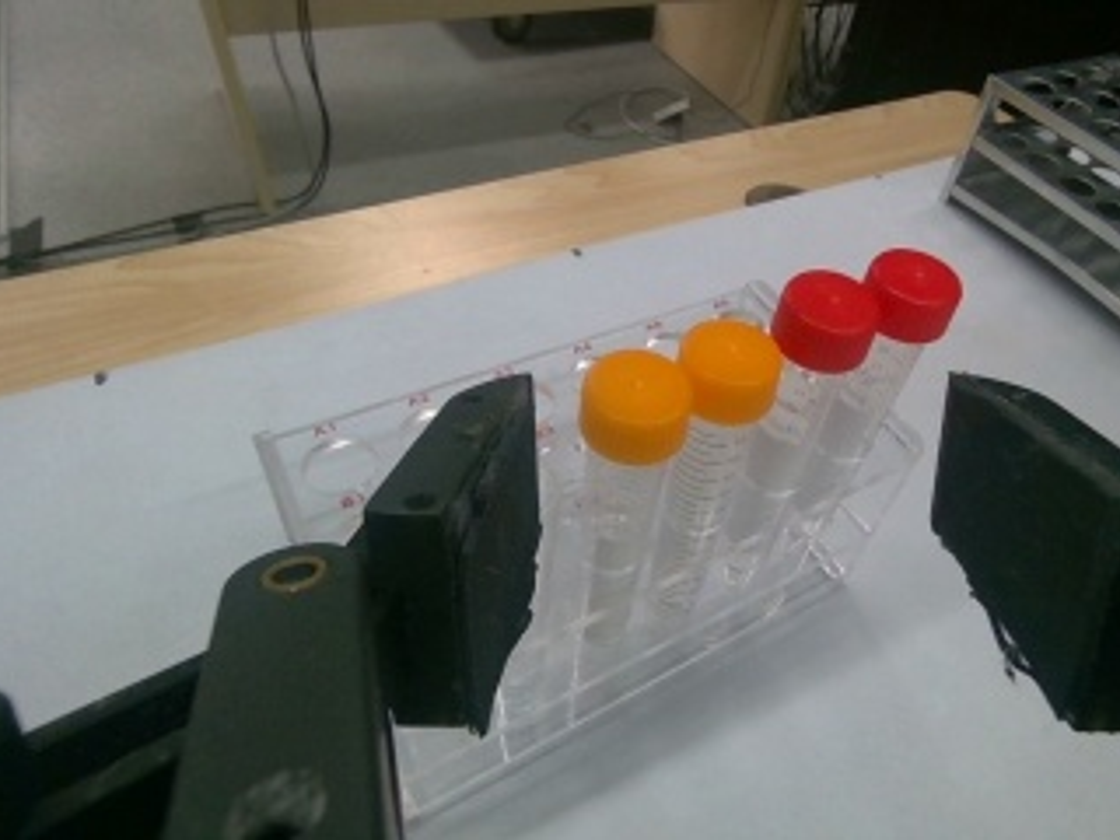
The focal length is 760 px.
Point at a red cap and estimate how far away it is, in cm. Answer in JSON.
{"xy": [824, 327], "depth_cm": 15.0}
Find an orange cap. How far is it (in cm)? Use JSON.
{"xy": [638, 393], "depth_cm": 13.9}
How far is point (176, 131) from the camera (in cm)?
163.7
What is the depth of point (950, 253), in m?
0.404
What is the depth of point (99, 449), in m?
0.260
